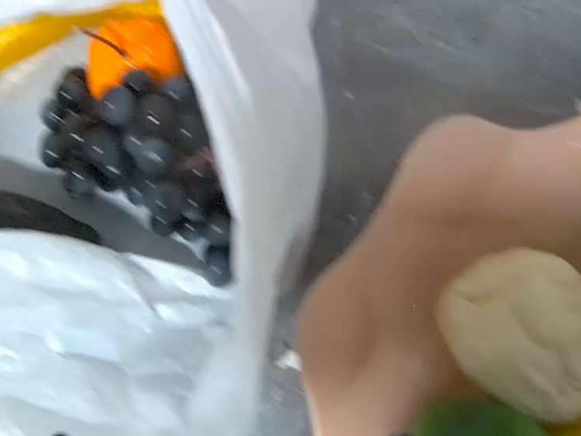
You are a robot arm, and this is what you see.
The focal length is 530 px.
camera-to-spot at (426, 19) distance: 0.316 meters
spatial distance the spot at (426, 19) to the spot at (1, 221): 0.260 meters
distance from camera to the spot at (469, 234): 0.267 meters
